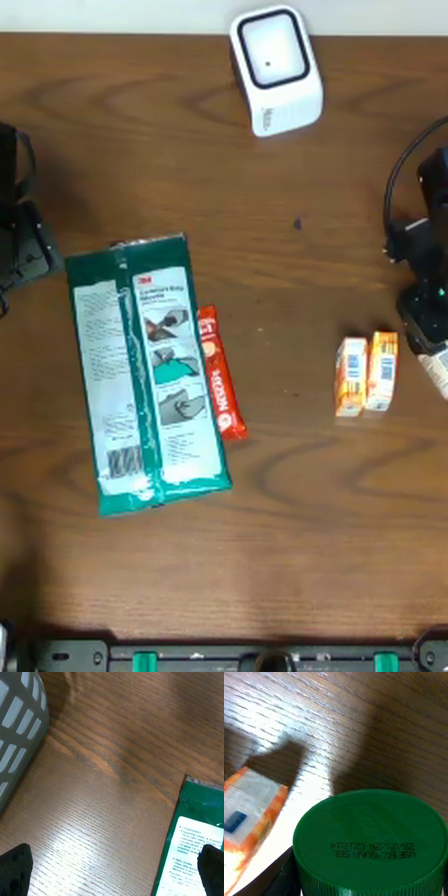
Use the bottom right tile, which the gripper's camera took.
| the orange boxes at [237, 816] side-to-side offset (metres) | left 0.052 |
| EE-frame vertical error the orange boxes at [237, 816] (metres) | up 0.026 |
